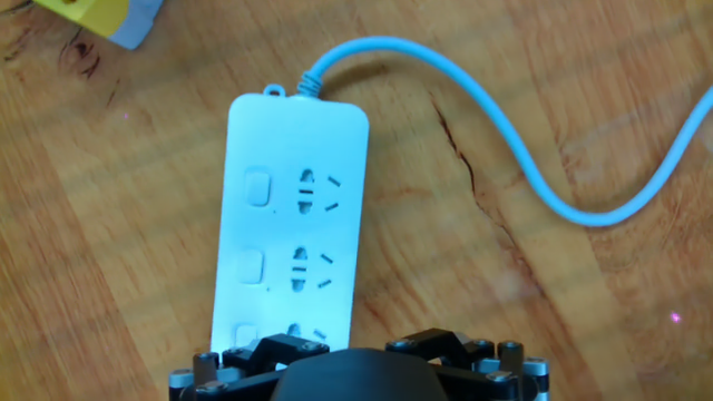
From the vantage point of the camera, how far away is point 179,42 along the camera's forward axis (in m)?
0.285

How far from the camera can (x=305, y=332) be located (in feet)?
0.900

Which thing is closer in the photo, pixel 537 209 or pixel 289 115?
pixel 289 115

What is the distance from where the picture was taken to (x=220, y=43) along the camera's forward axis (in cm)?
28.7

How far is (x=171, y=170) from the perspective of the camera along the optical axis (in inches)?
11.44

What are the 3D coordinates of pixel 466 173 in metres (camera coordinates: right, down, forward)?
(0.063, -0.021, 0.301)

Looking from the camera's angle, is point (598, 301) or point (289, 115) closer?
point (289, 115)

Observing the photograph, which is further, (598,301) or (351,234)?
(598,301)

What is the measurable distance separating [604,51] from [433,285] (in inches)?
6.77

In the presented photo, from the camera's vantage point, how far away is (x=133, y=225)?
11.50 inches

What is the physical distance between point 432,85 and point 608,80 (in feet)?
0.347

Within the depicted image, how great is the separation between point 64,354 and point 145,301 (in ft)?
0.188

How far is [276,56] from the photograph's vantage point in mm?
289

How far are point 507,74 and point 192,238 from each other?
209 millimetres

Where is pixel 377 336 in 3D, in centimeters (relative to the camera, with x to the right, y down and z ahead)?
(1.0, 7.9, 30.6)

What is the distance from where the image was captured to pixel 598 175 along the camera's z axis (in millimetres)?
305

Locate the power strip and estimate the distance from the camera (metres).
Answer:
[292, 223], 0.268 metres

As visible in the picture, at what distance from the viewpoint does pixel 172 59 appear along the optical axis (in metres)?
0.286
